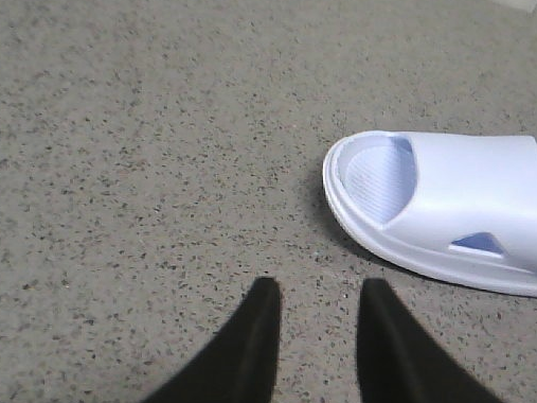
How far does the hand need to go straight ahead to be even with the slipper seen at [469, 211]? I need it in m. Around 0.150m.
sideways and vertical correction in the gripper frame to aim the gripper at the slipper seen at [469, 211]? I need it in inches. Right 3.1in, down 1.8in.
